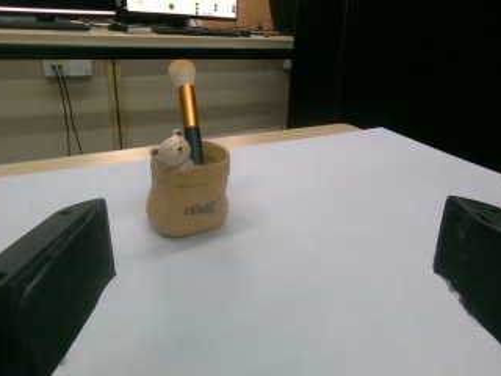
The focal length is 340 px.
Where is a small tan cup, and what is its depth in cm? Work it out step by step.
Pixel: (187, 199)
Endpoints: (151, 188), (224, 188)
Size in the image = 224 - 151 = 73 px
Actual size: about 7.1 cm
Depth = focal length * actual size / size in the image = 340 * 7.1 / 73 = 33.1 cm
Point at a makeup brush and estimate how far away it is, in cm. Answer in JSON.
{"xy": [180, 68], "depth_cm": 35.4}
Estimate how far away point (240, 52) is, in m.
1.30
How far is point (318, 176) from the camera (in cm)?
49.3
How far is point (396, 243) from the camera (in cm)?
35.9
